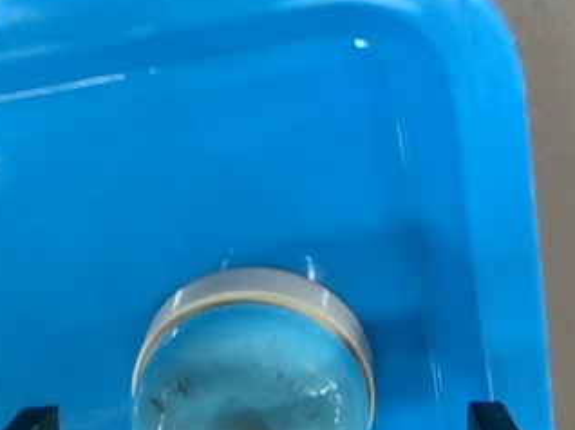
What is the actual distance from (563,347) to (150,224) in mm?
118

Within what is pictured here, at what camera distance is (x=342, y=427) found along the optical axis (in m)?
0.17

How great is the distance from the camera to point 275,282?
0.605ft

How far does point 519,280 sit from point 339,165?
53mm

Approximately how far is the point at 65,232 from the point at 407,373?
10.1cm

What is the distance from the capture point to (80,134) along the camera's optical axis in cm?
18.0

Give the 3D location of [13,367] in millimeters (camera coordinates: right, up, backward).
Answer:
(-79, -44, -206)

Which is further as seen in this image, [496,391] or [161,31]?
[496,391]

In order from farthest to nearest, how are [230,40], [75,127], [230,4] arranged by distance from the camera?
[75,127]
[230,40]
[230,4]

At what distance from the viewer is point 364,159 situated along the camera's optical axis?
0.581 feet

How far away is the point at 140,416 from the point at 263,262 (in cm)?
4.9

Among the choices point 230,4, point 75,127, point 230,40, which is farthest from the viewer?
point 75,127

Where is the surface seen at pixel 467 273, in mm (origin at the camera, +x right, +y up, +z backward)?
(40, -13, -157)

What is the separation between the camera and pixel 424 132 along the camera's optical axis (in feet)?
0.54

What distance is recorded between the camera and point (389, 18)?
139 millimetres

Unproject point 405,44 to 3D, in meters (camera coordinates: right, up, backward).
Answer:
(0.026, 0.037, -0.150)

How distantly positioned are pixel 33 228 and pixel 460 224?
0.11 metres

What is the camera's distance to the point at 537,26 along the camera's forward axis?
16.4cm

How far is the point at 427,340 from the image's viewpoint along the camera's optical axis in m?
0.19

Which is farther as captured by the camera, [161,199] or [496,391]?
[161,199]

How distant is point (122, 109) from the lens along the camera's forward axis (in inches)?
6.97

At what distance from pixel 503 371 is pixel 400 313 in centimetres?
3.6

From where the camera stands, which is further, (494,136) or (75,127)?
(75,127)
